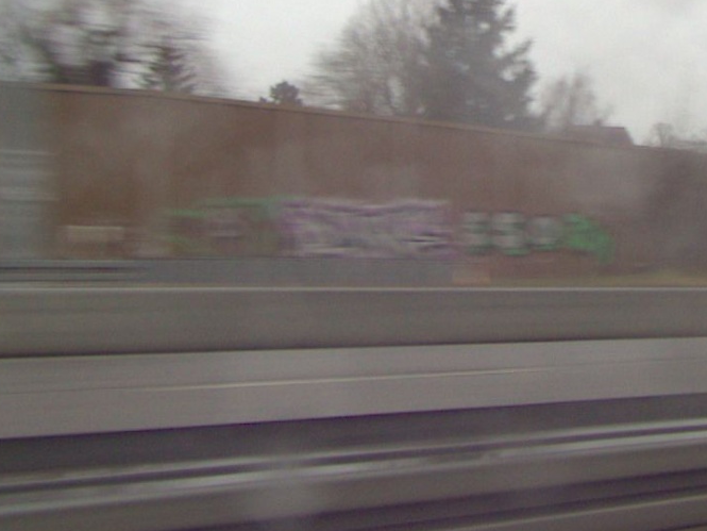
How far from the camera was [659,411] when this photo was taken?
4.08 meters

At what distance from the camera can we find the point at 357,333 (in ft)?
10.8

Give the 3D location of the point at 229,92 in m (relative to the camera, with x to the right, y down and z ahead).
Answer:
(-3.43, -4.64, 29.48)

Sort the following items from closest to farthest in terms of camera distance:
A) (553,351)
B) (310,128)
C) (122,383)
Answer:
1. (122,383)
2. (553,351)
3. (310,128)

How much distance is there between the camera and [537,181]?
116ft

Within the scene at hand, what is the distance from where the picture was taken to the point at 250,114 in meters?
29.8

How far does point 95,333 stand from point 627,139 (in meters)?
36.7

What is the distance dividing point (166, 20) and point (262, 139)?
6.45 metres

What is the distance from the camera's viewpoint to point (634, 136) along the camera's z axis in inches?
1486

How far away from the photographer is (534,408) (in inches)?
169

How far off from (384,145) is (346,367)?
29.2m

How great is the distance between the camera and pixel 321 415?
392 cm

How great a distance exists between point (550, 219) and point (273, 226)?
10.6 meters

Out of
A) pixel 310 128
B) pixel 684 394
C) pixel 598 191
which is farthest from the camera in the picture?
pixel 598 191

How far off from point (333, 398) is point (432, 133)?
30.0 meters

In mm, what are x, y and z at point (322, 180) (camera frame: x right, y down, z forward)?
(-879, -2433, 31086)

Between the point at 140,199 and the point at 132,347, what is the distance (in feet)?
85.1

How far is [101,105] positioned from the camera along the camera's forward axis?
2802 centimetres

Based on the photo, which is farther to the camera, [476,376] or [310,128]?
[310,128]

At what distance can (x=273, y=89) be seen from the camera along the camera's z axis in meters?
33.4

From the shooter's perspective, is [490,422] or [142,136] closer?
[490,422]

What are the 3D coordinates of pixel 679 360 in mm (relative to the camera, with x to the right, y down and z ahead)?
(1132, 315, 3553)

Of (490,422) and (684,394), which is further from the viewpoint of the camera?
(684,394)
